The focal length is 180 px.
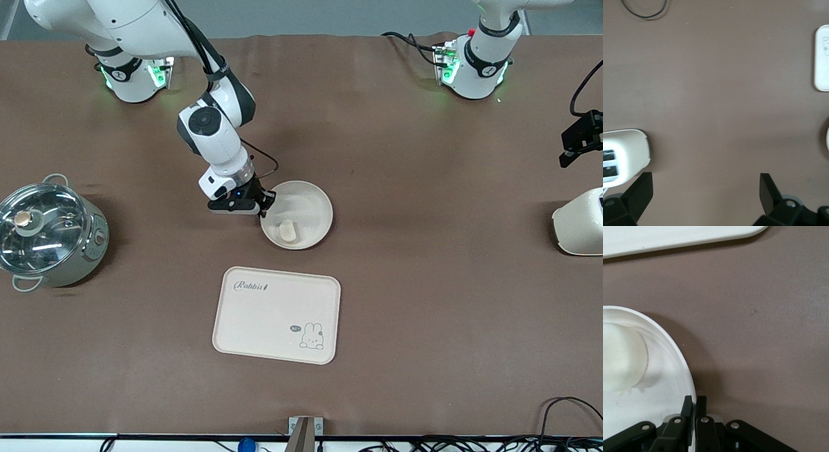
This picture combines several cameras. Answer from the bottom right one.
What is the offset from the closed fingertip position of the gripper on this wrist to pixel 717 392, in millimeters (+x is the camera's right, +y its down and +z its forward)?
(20, -10, 8)

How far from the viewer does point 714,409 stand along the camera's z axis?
0.171 m

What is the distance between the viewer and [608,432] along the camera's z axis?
186 millimetres

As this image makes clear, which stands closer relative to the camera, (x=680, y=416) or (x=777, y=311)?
(x=680, y=416)

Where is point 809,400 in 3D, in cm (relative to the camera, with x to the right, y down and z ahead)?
(7.9, 5.2, 15.6)

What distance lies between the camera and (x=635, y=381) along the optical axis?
0.560 ft

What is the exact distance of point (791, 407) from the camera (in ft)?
0.519

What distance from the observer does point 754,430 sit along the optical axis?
10.5 cm

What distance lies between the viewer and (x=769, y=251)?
16.7cm

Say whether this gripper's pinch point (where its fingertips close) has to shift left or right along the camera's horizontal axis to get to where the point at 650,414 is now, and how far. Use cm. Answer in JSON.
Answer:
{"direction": "left", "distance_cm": 4.7}

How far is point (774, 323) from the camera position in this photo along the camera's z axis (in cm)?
16.4

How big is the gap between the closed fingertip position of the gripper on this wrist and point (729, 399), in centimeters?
3.1

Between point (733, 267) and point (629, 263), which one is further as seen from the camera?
point (629, 263)

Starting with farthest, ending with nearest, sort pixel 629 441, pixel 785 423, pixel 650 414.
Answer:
1. pixel 650 414
2. pixel 785 423
3. pixel 629 441

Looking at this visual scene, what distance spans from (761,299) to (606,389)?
0.159 meters

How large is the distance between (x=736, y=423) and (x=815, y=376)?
0.086 meters

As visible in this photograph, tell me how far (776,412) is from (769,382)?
0.027 metres

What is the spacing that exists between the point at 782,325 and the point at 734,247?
8.5 cm

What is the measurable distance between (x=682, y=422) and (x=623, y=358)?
0.080 m

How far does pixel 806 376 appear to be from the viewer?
0.515ft

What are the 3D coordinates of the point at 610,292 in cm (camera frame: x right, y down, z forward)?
(-12.0, -5.2, 19.9)

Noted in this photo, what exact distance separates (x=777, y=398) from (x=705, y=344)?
80 mm

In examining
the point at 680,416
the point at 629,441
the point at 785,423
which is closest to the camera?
the point at 629,441

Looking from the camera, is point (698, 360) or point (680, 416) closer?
point (680, 416)

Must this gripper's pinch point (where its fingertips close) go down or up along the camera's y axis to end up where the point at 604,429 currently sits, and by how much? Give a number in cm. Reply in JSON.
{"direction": "down", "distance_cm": 3.6}

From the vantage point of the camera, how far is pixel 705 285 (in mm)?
178

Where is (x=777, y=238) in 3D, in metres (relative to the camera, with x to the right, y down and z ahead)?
(0.055, -0.091, 0.167)
